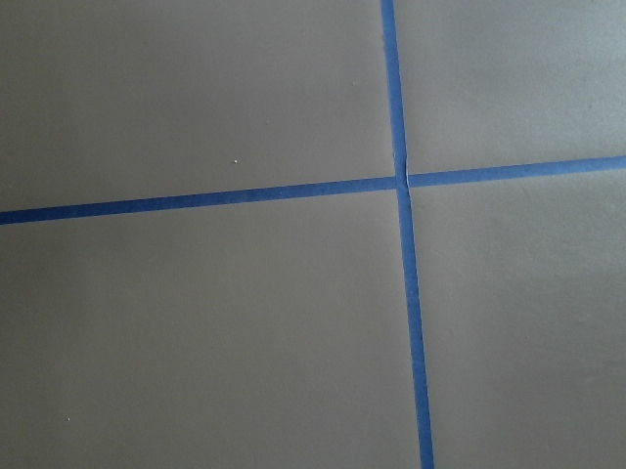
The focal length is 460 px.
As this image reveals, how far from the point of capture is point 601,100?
35.6 centimetres

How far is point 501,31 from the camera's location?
0.358 m

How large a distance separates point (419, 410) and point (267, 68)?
0.958ft

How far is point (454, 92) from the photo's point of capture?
1.177ft

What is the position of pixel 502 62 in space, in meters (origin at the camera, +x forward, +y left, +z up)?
(0.358, -0.147, 0.141)

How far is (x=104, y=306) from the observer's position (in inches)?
14.27

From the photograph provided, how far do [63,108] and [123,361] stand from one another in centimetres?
20.5

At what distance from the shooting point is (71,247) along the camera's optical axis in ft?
1.192

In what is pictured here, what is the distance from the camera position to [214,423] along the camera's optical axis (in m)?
0.360

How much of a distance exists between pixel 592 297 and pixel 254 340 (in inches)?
10.37

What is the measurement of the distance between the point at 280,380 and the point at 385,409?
85 millimetres

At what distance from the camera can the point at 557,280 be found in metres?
0.356

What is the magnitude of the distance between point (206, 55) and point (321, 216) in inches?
6.14

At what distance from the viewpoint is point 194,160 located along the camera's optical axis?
0.362 m

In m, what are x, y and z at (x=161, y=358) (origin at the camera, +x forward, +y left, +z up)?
(0.361, 0.118, -0.090)

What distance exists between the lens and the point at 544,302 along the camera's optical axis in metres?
0.356

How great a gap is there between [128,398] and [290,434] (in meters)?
0.130

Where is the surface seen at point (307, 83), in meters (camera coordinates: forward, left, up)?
(0.361, 0.004, 0.125)
